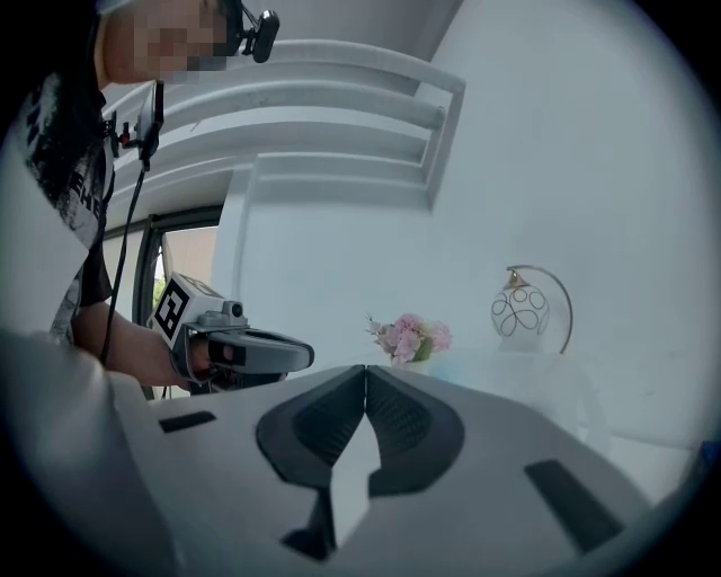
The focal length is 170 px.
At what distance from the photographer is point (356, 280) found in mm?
724

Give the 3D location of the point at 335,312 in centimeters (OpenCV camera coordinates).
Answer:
(-12.0, 11.3, 68.4)

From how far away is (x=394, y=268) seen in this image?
0.767 m

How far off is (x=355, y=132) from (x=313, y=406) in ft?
3.691

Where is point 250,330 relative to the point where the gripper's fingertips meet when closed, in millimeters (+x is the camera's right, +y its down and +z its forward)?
(-143, 7, 90)

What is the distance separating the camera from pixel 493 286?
1.620ft

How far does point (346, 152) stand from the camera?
82.9 centimetres

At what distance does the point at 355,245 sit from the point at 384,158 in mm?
611

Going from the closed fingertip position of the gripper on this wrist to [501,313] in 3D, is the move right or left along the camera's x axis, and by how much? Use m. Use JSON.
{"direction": "right", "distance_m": 0.298}

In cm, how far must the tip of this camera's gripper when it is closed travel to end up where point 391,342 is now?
18.0

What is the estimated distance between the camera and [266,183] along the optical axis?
0.711m

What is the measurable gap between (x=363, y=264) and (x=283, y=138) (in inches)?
33.56

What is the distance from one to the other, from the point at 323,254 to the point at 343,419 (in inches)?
27.09

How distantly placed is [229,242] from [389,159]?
96.1 cm

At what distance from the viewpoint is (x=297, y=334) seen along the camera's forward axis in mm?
641

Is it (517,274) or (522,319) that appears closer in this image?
(522,319)

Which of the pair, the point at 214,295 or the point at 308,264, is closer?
the point at 214,295

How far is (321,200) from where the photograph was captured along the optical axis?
0.753 meters

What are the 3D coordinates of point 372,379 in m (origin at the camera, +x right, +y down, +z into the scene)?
(0.005, 0.059, 0.099)

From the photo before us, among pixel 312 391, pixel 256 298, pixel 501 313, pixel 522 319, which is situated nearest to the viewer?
pixel 312 391

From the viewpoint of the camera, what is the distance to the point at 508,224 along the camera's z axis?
16.53 inches

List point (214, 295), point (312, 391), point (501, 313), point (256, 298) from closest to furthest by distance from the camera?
1. point (312, 391)
2. point (214, 295)
3. point (501, 313)
4. point (256, 298)

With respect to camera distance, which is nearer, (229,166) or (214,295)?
(214,295)

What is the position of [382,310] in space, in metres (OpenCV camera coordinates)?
(0.078, 0.109, 0.725)

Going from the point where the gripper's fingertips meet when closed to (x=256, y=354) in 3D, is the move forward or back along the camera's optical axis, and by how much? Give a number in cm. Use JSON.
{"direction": "forward", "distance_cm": 3.3}

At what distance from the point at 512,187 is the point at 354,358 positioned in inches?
32.86

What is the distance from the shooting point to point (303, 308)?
66.2 cm
